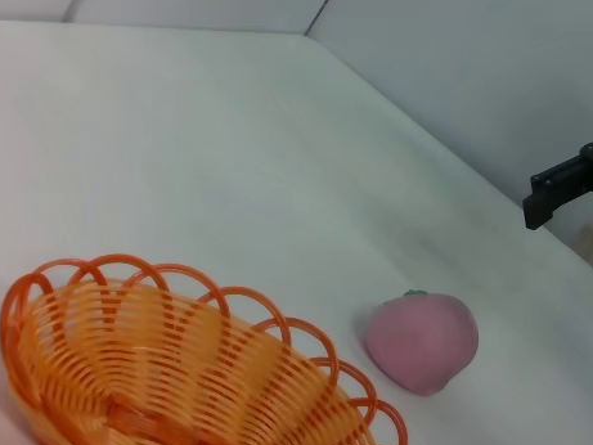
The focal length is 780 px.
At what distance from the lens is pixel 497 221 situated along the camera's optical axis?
75.2 centimetres

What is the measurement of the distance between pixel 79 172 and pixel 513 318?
34.3cm

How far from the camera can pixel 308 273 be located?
1.564ft

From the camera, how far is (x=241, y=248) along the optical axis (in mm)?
457

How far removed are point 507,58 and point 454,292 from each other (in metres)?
0.358

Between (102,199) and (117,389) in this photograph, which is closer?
(117,389)

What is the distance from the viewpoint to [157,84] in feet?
1.882

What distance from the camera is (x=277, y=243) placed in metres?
0.484

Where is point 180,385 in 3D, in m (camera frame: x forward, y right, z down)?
(0.318, -0.047, 0.066)

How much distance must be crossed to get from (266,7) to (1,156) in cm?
44.7

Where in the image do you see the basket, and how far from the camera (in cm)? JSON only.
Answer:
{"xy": [201, 407], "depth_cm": 31.7}

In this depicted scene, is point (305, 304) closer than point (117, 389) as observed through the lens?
No

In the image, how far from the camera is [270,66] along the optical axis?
2.461ft

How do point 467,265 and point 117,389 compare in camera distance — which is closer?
point 117,389

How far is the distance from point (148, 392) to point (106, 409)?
1.8 cm

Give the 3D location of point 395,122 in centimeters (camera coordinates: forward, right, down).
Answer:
(82.8, 10.5, -10.6)

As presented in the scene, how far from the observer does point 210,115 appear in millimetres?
581

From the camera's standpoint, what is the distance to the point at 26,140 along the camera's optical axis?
0.425 m
